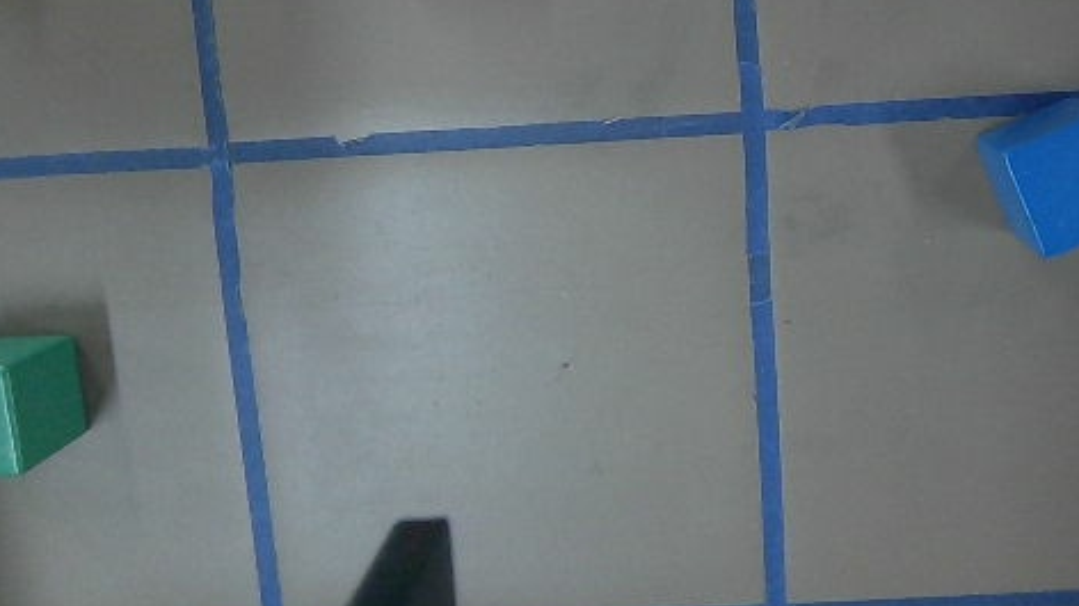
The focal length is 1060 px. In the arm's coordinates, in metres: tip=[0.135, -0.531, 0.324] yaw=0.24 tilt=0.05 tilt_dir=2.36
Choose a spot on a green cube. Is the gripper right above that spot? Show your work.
Green cube: pixel (17, 383)
Where the gripper would land: (737, 229)
Gap right in the image ≈ -0.314 m
Gap up in the image ≈ -0.054 m
Image right, in the arm's axes = (cos(yaw), sin(yaw)) = (cos(0.24), sin(0.24)) = (0.971, 0.238)
Image up, in the arm's axes = (-sin(yaw), cos(yaw)) = (-0.238, 0.971)
Move = gap right · image right + gap up · image up = -0.314 · (0.971, 0.238) + (-0.054) · (-0.238, 0.971) = (-0.292, -0.127) m
New position = tip + move = (0.135, -0.531) + (-0.292, -0.127) = (-0.157, -0.658) m
Distance to move = √((-0.292)² + (-0.127)²) = 0.318 m
Lined up (within 0.02 m)? 0.318 ≥ 0.02, so no
